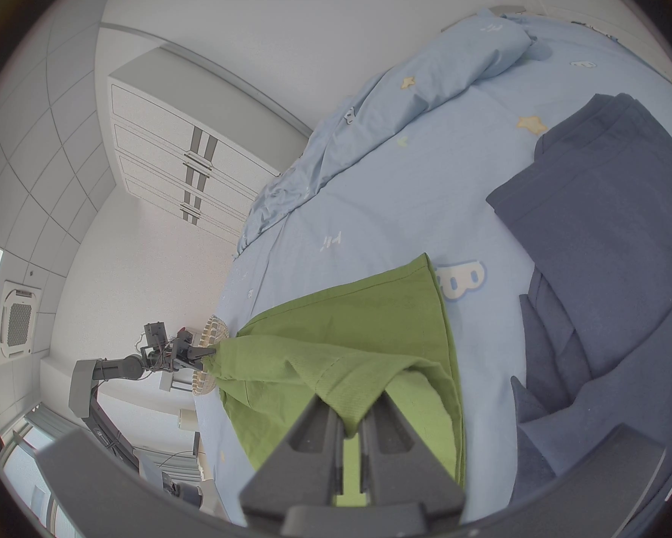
Input: depth of the spot at column 251, row 301
No need to be exact.
Output: About 0.56 m.
Input: depth of the spot at column 282, row 208
No need to be exact.
Output: About 0.68 m.
Input: depth of the spot at column 381, row 335
No need to be exact.
Output: About 0.17 m.
Input: depth of the spot at column 270, row 160
No need to be exact.
Output: About 1.17 m.
Input: depth of the spot at column 163, row 261
No need to be exact.
Output: About 2.07 m.
Input: depth of the spot at column 306, row 308
No need to be exact.
Output: About 0.29 m.
